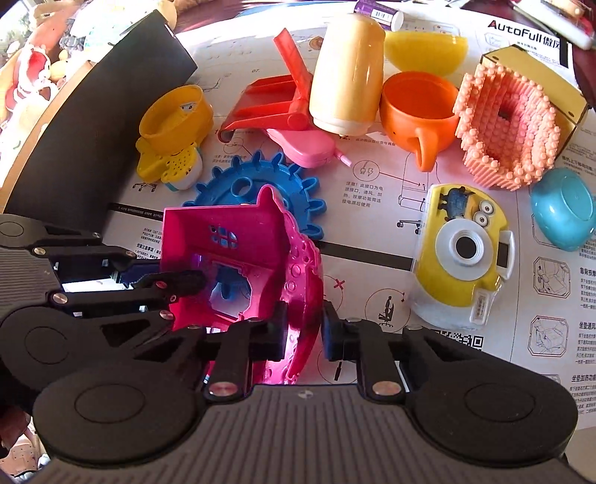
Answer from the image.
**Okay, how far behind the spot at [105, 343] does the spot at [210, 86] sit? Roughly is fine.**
roughly 23cm

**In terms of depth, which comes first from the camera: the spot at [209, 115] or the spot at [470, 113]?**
the spot at [470, 113]

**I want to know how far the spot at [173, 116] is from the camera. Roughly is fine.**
roughly 26cm

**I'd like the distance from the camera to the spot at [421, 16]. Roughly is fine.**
roughly 29cm

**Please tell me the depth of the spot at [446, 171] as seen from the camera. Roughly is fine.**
roughly 20cm

